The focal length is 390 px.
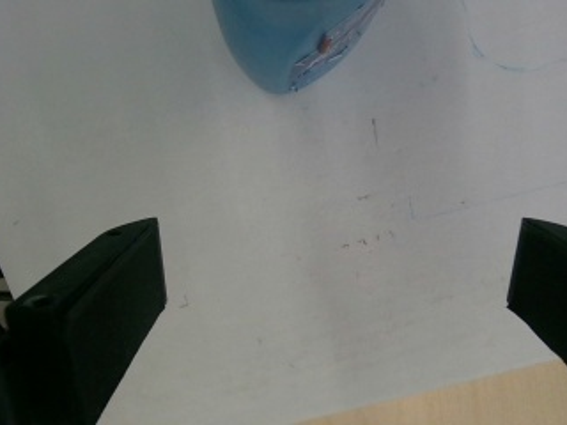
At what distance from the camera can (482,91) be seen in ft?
0.71

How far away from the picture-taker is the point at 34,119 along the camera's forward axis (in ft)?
0.72

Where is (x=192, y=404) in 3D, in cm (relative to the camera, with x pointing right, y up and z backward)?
(-6.0, -12.7, -25.7)

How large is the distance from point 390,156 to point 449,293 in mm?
96

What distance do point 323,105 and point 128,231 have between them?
0.513 feet

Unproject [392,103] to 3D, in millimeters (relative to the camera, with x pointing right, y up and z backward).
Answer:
(63, 63, -219)

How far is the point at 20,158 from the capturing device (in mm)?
225

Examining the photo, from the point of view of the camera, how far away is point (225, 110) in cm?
21.9

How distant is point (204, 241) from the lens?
235 millimetres

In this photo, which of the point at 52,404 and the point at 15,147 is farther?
the point at 15,147

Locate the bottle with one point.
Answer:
(298,36)

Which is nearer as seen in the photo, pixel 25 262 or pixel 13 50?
pixel 13 50

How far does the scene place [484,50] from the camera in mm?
213

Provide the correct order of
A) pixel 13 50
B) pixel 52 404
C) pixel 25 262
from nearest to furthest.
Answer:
pixel 52 404 → pixel 13 50 → pixel 25 262

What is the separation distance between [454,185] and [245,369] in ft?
0.58

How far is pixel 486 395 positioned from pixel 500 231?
0.385 feet

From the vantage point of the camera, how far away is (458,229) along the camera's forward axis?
0.765 feet

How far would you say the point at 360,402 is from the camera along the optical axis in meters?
0.26
